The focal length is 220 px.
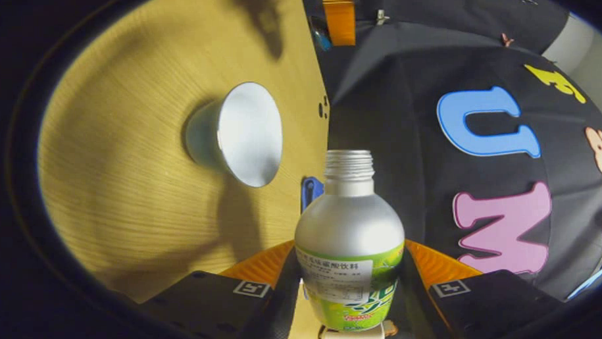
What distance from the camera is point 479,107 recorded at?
0.374 metres

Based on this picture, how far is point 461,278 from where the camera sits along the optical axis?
0.214ft

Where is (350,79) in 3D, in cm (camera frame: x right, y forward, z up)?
(13.6, 56.1, 30.7)

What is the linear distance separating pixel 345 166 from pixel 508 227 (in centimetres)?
55.3

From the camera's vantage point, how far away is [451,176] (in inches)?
17.36

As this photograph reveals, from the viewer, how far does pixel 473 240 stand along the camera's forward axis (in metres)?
0.352

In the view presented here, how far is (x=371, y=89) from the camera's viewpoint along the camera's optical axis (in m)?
0.538

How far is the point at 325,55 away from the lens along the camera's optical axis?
1.875ft

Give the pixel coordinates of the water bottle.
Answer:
[349, 237]

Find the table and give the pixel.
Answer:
(124, 183)

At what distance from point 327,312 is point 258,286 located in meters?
0.065

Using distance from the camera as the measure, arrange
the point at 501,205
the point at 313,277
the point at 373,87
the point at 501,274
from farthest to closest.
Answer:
the point at 373,87 → the point at 501,205 → the point at 313,277 → the point at 501,274

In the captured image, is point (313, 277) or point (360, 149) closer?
point (313, 277)

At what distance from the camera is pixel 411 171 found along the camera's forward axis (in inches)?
20.44

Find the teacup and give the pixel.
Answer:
(236, 133)

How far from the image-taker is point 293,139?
1.133 feet

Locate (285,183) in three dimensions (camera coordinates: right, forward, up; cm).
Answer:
(-2.3, 31.0, -2.3)

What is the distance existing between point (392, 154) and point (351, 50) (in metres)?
0.386

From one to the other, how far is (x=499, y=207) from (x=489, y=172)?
114 mm

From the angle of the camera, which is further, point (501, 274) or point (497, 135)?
point (497, 135)
